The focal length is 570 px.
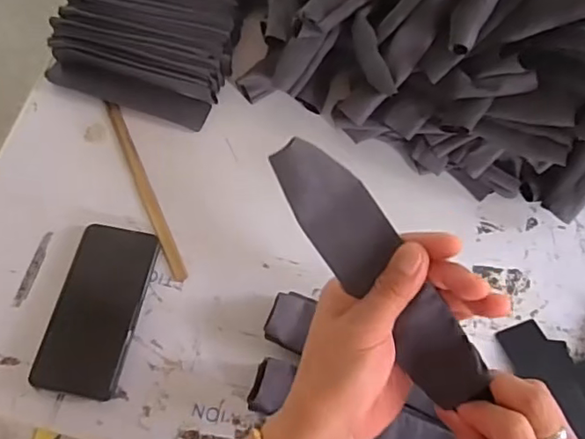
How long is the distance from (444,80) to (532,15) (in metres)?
0.100

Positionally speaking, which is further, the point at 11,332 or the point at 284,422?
the point at 11,332

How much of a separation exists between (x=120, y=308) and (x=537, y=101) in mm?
438

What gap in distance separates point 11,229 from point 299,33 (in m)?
0.357

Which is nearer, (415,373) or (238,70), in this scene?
(415,373)

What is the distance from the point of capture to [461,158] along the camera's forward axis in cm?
60.8

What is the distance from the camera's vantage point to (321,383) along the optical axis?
1.071 ft

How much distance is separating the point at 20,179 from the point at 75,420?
0.261 m

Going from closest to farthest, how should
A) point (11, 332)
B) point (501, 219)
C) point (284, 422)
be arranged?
point (284, 422)
point (11, 332)
point (501, 219)

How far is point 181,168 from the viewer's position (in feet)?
2.034

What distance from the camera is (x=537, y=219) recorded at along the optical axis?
24.28 inches

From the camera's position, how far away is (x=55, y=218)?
589 millimetres

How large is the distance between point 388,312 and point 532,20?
34.1cm

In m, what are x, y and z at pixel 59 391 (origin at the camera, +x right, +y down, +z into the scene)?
(-0.215, 0.159, 0.521)

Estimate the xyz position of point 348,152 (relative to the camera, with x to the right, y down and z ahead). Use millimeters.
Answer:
(61, -72, 617)

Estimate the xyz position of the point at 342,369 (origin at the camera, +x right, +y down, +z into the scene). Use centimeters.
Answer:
(2.8, 8.5, 32.2)

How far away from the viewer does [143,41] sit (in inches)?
24.97

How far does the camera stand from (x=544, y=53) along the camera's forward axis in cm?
51.8

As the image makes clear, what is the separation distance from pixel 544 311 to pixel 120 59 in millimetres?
531

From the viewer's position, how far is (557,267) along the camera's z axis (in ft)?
1.963

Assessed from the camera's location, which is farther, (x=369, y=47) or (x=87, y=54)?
(x=87, y=54)

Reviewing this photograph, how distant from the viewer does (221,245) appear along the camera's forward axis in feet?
1.944

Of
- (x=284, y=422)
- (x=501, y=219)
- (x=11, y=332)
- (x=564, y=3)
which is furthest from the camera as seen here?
(x=501, y=219)
